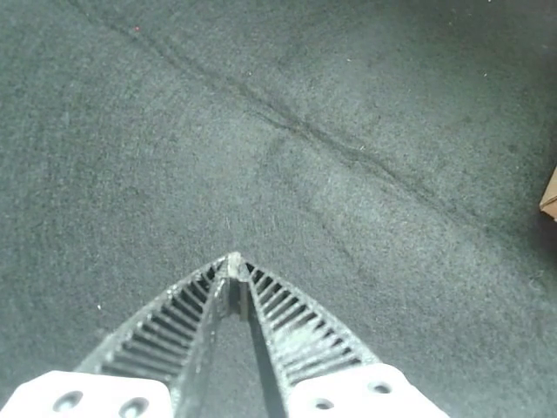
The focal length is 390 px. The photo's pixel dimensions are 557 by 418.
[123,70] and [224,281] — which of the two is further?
[123,70]

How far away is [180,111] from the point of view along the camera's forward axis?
0.241 meters

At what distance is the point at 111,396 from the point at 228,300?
5.2 cm

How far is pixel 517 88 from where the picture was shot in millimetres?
274

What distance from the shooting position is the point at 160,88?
0.248 m

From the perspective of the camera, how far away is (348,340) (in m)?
0.092

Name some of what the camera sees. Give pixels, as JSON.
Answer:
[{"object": "tabletop", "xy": [365, 112]}]

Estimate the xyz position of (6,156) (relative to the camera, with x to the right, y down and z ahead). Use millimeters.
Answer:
(-149, -27, 215)

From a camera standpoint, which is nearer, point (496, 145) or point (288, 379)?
point (288, 379)

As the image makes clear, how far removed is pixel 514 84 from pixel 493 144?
0.064 m

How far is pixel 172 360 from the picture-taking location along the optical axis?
3.43 inches

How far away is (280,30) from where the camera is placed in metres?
0.284

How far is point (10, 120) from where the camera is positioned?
0.746ft

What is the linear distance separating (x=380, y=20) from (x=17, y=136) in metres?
0.257

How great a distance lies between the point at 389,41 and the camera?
289 millimetres

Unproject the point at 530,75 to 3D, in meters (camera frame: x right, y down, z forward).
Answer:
(0.180, -0.094, 0.282)

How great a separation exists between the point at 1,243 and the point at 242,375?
0.133 metres

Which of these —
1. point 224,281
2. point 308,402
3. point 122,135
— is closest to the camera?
point 308,402
